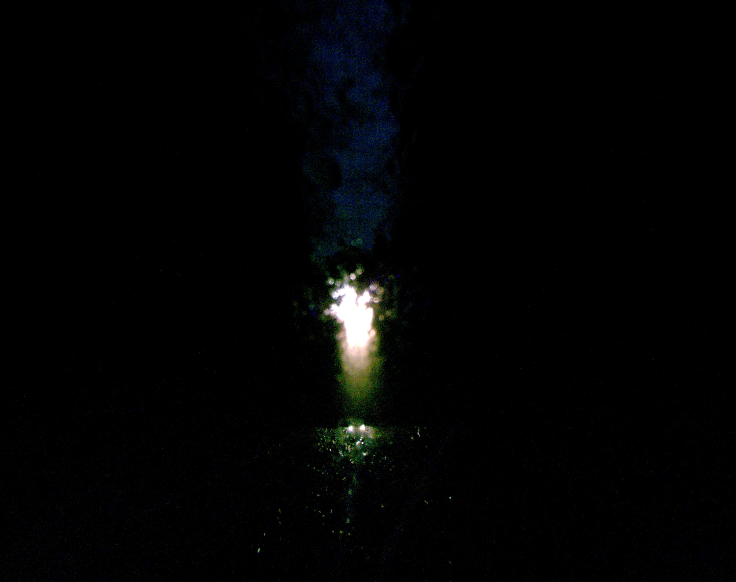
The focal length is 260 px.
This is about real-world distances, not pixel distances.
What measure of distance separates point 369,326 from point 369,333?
1.73 metres

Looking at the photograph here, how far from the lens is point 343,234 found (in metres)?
17.9

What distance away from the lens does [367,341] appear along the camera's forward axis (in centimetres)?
874

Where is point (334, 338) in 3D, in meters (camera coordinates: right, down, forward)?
(-1.31, 1.63, 9.59)

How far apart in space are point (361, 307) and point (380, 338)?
17.8 metres

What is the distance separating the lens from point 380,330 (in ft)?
35.8

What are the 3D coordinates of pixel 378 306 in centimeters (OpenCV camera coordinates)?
(97, 131, 2631)

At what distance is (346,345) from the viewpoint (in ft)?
27.2

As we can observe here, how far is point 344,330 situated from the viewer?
37.9 feet

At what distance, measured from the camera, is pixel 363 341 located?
873 centimetres

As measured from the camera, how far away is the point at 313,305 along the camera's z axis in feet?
55.3

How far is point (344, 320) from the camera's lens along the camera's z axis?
1525 centimetres

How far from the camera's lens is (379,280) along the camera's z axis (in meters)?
74.7

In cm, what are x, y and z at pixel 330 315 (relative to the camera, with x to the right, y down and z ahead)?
(-271, 150, 1777)
